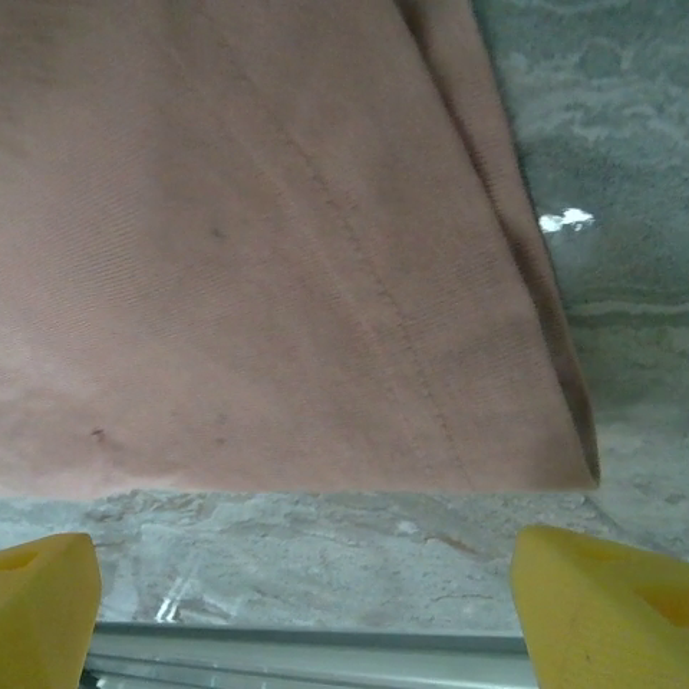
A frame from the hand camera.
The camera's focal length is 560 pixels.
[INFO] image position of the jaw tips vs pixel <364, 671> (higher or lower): higher
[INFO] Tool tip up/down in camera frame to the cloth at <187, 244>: up
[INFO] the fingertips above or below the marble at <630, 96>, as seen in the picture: below
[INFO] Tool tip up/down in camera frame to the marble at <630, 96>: up
